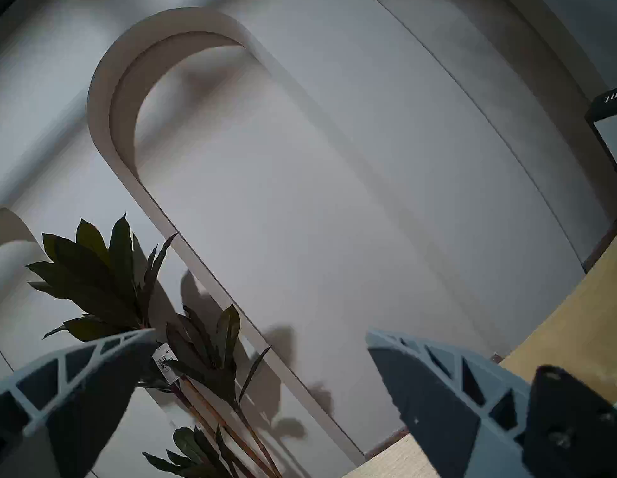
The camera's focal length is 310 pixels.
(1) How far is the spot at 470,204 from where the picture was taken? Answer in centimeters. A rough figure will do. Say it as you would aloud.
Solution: One hundred twenty-two centimetres.
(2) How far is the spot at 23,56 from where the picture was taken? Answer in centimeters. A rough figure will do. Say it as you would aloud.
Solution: One hundred eleven centimetres.
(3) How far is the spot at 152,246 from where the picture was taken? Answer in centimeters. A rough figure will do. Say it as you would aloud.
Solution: One hundred fifteen centimetres.
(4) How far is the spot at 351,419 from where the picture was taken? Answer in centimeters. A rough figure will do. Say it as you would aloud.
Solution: One hundred forty centimetres.
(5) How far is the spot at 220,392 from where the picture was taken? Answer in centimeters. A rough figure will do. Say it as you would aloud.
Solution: One hundred one centimetres.
